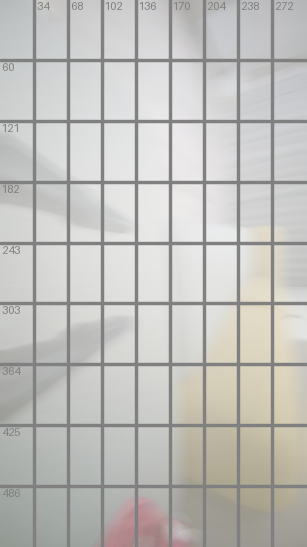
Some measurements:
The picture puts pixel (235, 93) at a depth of 262 cm.
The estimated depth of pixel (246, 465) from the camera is 56 cm.
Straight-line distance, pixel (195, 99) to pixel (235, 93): 130 cm.
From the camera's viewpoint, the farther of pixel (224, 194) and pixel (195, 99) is pixel (224, 194).
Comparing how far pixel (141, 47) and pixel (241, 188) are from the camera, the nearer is pixel (141, 47).
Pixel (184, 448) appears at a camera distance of 66 cm.
